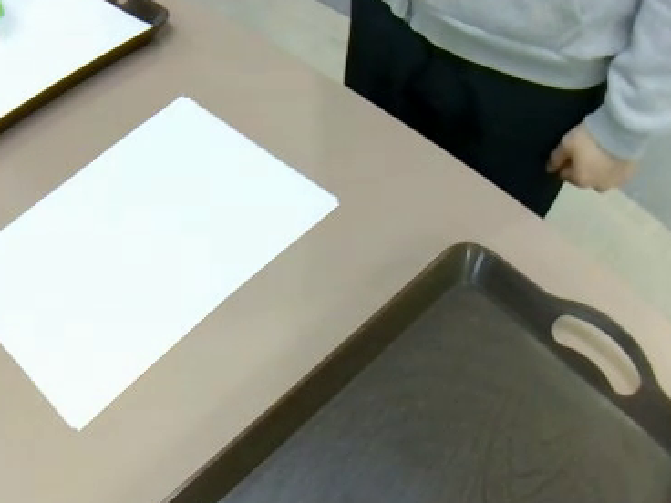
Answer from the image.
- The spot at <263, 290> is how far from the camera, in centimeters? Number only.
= 52.9
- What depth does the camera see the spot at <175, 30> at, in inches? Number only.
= 28.8
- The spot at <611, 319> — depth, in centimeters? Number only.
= 49.1
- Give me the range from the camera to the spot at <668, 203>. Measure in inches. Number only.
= 73.7
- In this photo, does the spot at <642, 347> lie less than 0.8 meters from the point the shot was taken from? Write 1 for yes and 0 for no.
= 1
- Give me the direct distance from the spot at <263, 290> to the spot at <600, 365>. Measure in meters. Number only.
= 0.278
